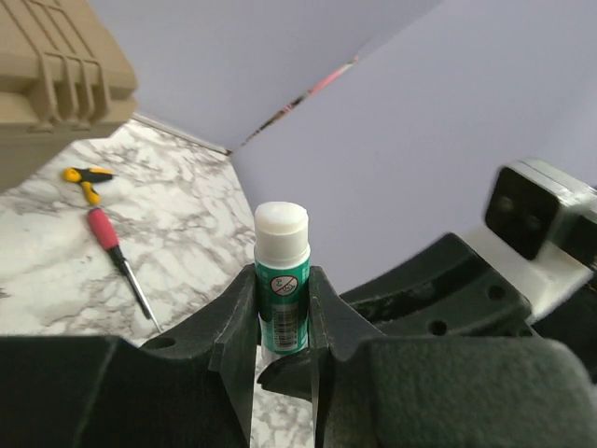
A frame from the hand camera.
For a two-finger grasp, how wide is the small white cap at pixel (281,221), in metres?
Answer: Approximately 0.017 metres.
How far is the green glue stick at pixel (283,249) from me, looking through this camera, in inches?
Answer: Approximately 4.7 inches.
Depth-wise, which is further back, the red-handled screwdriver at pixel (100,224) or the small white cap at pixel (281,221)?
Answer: The red-handled screwdriver.
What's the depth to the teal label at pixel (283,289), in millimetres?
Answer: Approximately 130 millimetres.
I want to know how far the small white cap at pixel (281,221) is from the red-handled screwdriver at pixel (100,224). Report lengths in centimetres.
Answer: Approximately 44.4 centimetres.
